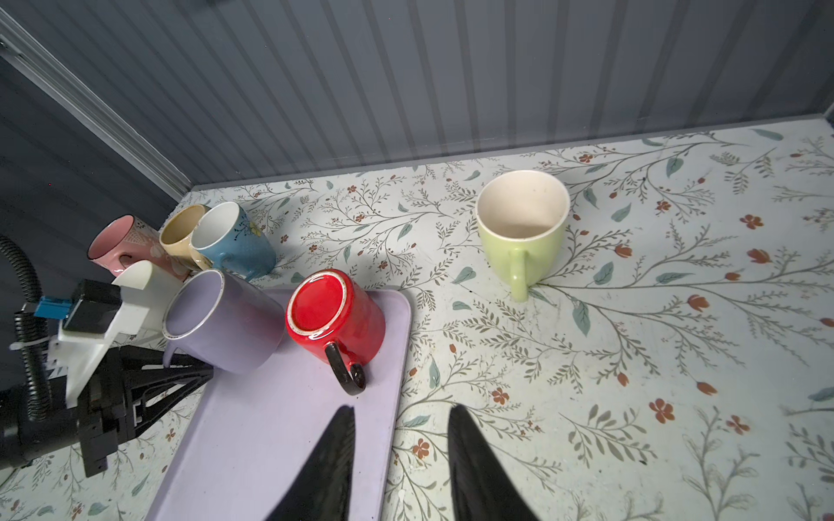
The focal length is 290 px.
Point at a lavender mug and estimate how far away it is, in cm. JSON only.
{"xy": [226, 321], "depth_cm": 28.9}
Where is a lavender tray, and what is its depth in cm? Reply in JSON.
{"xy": [270, 428], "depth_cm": 33.8}
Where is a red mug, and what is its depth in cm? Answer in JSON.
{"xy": [335, 315], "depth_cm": 28.8}
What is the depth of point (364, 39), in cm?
40.6
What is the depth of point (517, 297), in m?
0.257
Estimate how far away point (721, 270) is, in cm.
28.1
